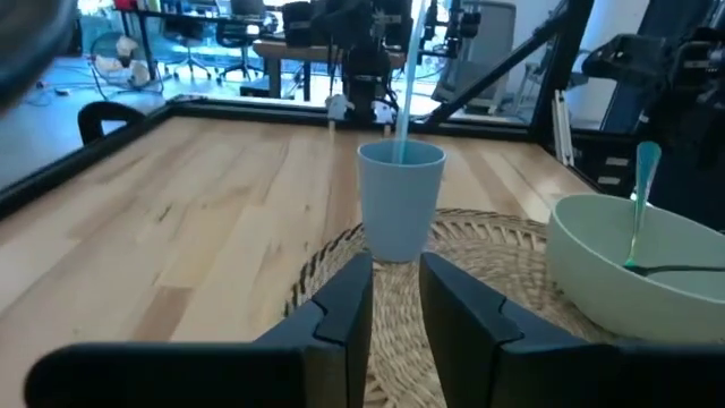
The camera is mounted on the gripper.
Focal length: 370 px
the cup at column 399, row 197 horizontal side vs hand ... Right.
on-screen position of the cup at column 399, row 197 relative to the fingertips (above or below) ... Above.
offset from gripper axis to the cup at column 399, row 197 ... 1.9 centimetres right, 4.7 centimetres down.
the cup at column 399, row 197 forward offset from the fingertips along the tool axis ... 21.1 centimetres.
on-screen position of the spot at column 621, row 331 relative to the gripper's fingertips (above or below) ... Below.
